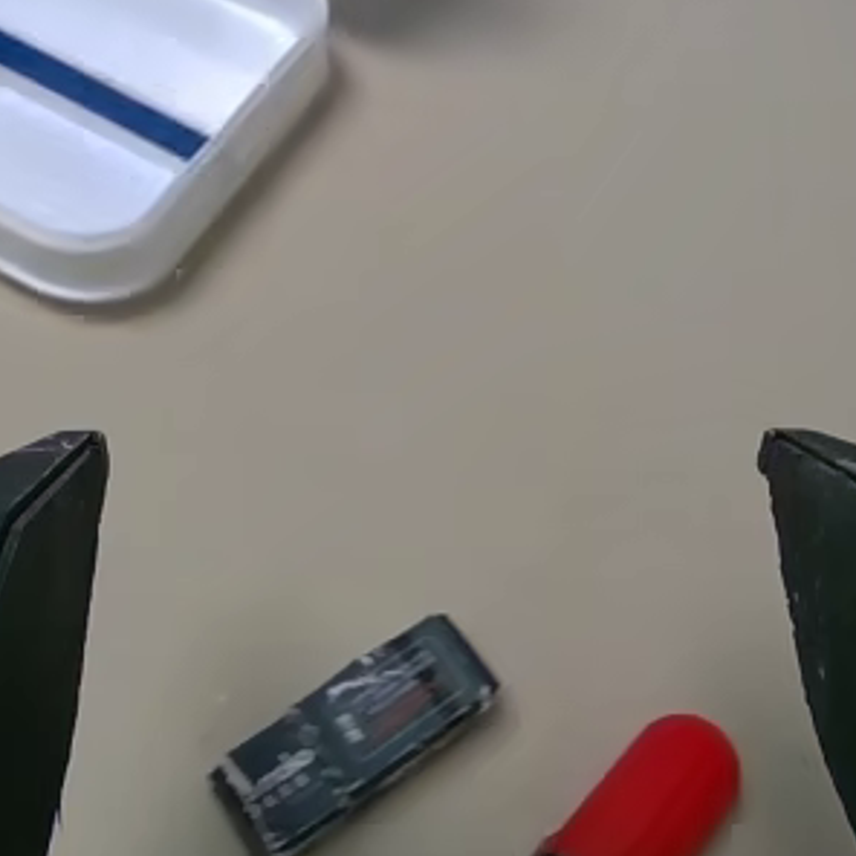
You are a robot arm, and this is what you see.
Check whether the width of the tiny dark grey block seen at (357, 733) is under 4.1 cm. yes
Actual length of the tiny dark grey block seen at (357, 733), please. approx. 4.3 cm
What is the true 3D distance from the tiny dark grey block seen at (357, 733) to the red marker seen at (637, 805)? approx. 4.3 cm
